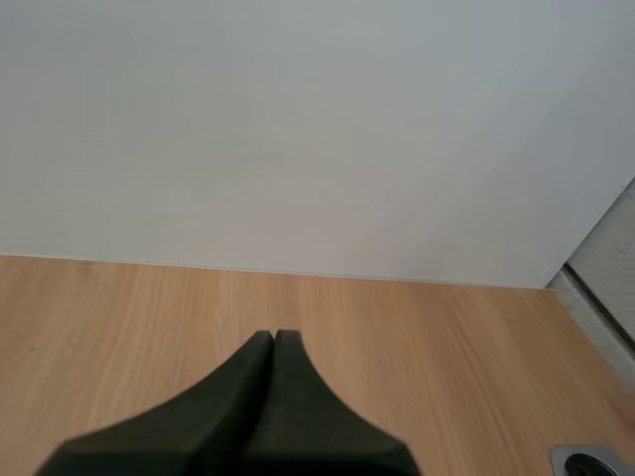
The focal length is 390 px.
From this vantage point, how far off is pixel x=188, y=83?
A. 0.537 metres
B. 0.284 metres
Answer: B
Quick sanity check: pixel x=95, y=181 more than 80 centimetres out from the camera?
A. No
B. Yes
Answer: A
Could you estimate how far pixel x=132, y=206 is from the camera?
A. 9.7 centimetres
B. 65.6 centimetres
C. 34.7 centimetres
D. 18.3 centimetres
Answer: C
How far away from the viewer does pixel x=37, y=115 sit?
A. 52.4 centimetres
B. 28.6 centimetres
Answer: B
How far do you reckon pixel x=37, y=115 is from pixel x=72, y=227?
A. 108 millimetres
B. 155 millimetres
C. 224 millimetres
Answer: A
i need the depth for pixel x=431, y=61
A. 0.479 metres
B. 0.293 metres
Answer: B
